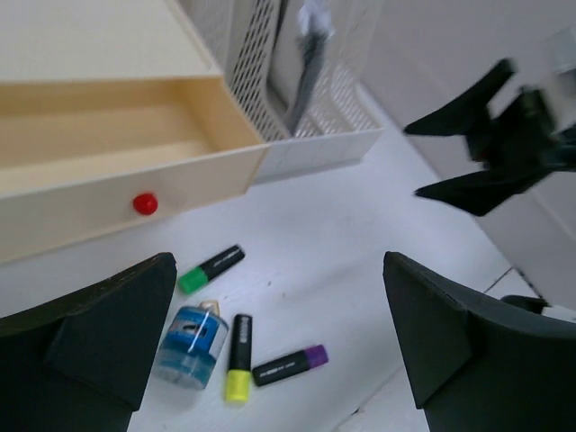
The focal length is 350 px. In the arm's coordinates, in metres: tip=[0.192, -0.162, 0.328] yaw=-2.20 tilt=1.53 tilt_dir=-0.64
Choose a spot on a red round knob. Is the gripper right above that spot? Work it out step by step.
Red round knob: pixel (145, 202)
Going straight down, the gripper lands at: (172, 395)
Offset right in the picture ≈ -0.067 m
Offset up in the picture ≈ 0.101 m
Picture right, in the arm's axes = (cos(yaw), sin(yaw)) = (cos(-2.20), sin(-2.20)) = (-0.589, -0.808)
Picture up, in the arm's axes = (-sin(yaw), cos(yaw)) = (0.808, -0.589)
Move = offset right × picture right + offset up × picture up = -0.067 × (-0.589, -0.808) + 0.101 × (0.808, -0.589) = (0.121, -0.005) m
Goal = tip + move = (0.192, -0.162) + (0.121, -0.005) = (0.313, -0.167) m
Distance to move = √(0.121² + (-0.005)²) = 0.121 m
Lined up (within 0.02 m)? 0.121 ≥ 0.02, so no
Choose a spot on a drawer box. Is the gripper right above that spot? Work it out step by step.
Drawer box: pixel (86, 146)
Going straight down, the gripper lands at: (172, 395)
Offset right in the picture ≈ -0.135 m
Offset up in the picture ≈ 0.175 m
Picture right, in the arm's axes = (cos(yaw), sin(yaw)) = (cos(-2.20), sin(-2.20)) = (-0.589, -0.808)
Picture up, in the arm's axes = (-sin(yaw), cos(yaw)) = (0.808, -0.589)
Move = offset right × picture right + offset up × picture up = -0.135 × (-0.589, -0.808) + 0.175 × (0.808, -0.589) = (0.221, 0.006) m
Goal = tip + move = (0.192, -0.162) + (0.221, 0.006) = (0.413, -0.156) m
Distance to move = √(0.221² + 0.006²) = 0.221 m
Lined up (within 0.02 m)? 0.221 ≥ 0.02, so no
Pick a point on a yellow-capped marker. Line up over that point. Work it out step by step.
Yellow-capped marker: pixel (240, 348)
Going straight down, the gripper lands at: (172, 395)
Offset right in the picture ≈ 0.070 m
Offset up in the picture ≈ 0.056 m
Picture right, in the arm's axes = (cos(yaw), sin(yaw)) = (cos(-2.20), sin(-2.20)) = (-0.589, -0.808)
Picture up, in the arm's axes = (-sin(yaw), cos(yaw)) = (0.808, -0.589)
Move = offset right × picture right + offset up × picture up = 0.070 × (-0.589, -0.808) + 0.056 × (0.808, -0.589) = (0.004, -0.090) m
Goal = tip + move = (0.192, -0.162) + (0.004, -0.090) = (0.196, -0.252) m
Distance to move = √(0.004² + (-0.090)²) = 0.090 m
Lined up before moving (within 0.02 m)? 0.090 ≥ 0.02, so no
